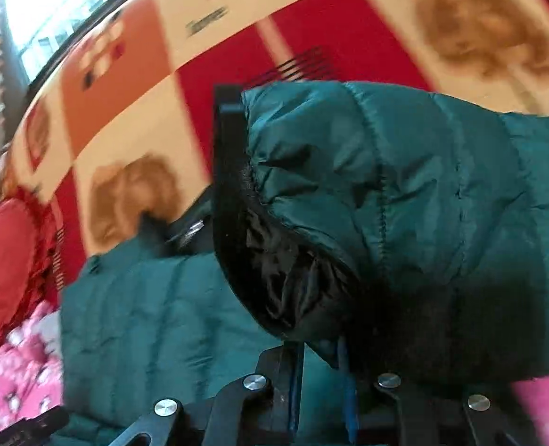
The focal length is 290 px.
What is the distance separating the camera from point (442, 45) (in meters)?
0.237

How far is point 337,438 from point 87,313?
0.936 feet

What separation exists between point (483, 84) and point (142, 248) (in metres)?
0.434

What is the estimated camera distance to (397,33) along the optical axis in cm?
25.2

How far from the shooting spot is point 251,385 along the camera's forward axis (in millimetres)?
71

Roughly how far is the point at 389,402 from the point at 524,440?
0.039 meters

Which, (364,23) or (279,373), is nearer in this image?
(279,373)

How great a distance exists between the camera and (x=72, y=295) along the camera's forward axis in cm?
30.4

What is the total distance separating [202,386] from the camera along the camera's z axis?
0.550 feet

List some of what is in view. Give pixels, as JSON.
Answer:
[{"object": "jacket", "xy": [452, 223]}]

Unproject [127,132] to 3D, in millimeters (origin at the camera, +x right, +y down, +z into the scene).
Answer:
(-215, -134, 370)

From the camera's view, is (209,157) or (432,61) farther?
(209,157)

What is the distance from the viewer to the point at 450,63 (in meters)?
0.237

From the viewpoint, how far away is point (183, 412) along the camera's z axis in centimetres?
6.4

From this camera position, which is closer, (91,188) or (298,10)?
(298,10)

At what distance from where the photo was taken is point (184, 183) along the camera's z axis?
0.344 m

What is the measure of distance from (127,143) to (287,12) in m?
0.274

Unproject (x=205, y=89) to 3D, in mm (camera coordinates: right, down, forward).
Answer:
(-89, -166, 328)
